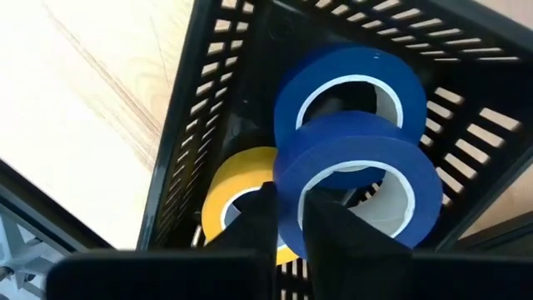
Question: To center the perforated black bin at (463, 46) on the gripper's axis, what sideways and vertical motion is required?
A: right 5.7 cm, down 5.7 cm
B: left 5.7 cm, up 5.7 cm
C: right 5.7 cm, up 5.7 cm
D: left 5.7 cm, down 5.7 cm
Answer: C

Question: Which way should I jog the tool to line it up with the blue tape at (351, 138), left or right?
A: left
B: right
Answer: B

Question: Based on the wrist camera, what up or down move of the end effector aligns it with the blue tape at (351, 138)?
A: up 2.7 cm
B: down 2.7 cm
Answer: A

